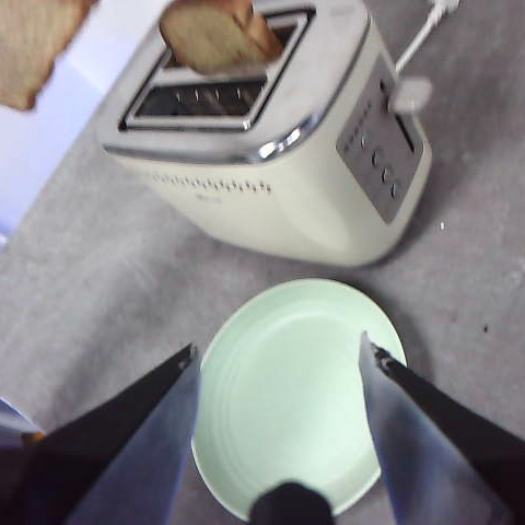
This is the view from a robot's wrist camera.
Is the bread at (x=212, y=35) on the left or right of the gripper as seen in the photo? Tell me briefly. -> Left, as far as I can tell.
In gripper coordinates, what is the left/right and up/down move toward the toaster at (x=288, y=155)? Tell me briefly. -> The gripper should go 0.4 centimeters right and 2.1 centimeters up.
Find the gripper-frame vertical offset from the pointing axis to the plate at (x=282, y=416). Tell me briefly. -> You'd move 20.3 centimeters down.
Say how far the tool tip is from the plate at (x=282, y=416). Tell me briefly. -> Around 30.6 centimeters to the plate at (x=282, y=416).
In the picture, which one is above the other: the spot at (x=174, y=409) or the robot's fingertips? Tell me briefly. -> In the picture, the robot's fingertips are above the spot at (x=174, y=409).
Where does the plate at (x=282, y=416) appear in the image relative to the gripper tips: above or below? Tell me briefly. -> In the image, the plate at (x=282, y=416) is below the gripper tips.
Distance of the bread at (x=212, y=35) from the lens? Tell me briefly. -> Its depth is about 38.8 centimeters.
